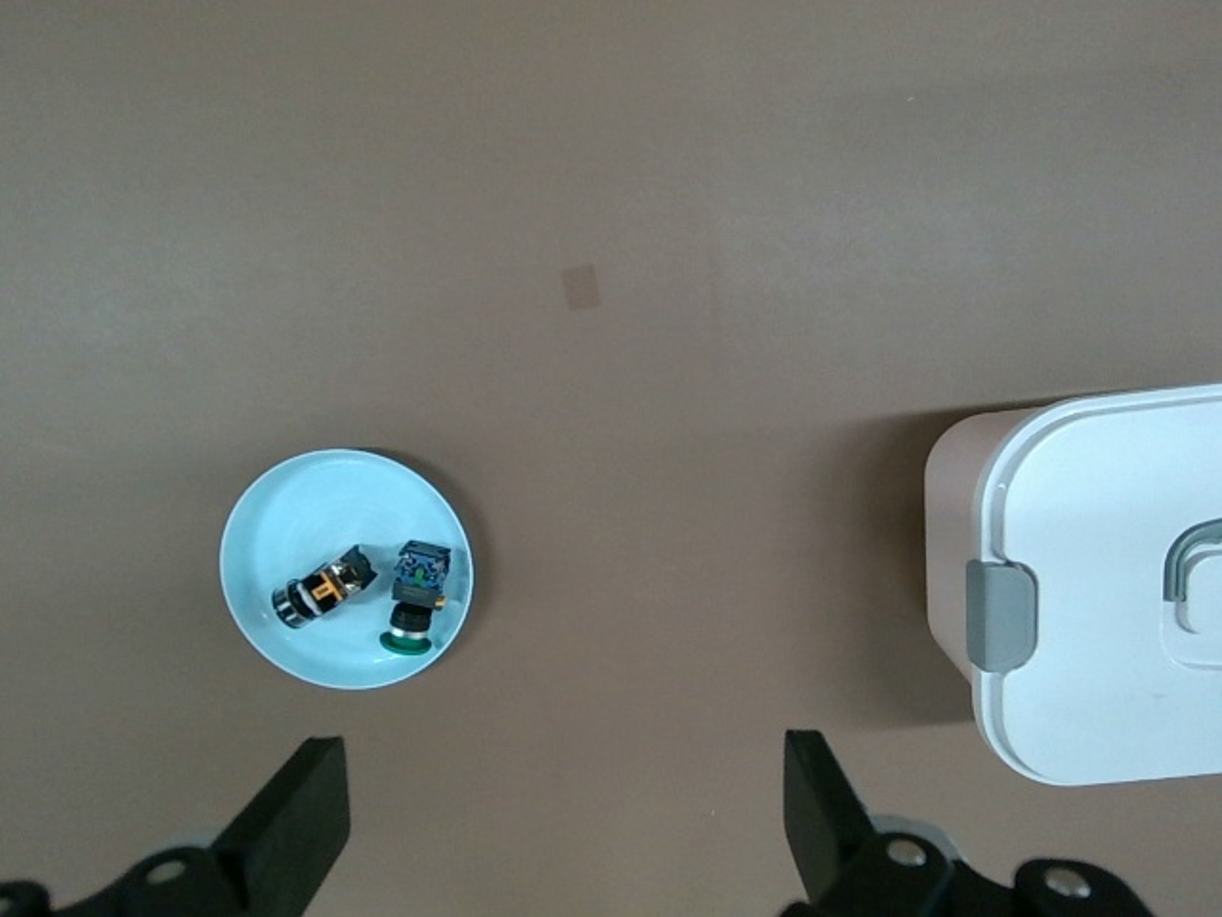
**Question:** Work out how far the orange switch is from the camera's viewpoint. Use mm. Answer in JSON.
**Answer:** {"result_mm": 525}

**Question:** Work out how far the plate is from the camera's viewpoint. Use mm. Answer in JSON.
**Answer:** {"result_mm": 549}

**Question:** width check, the plate vs 100 mm: is it wider
Answer in JSON.
**Answer:** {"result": true}

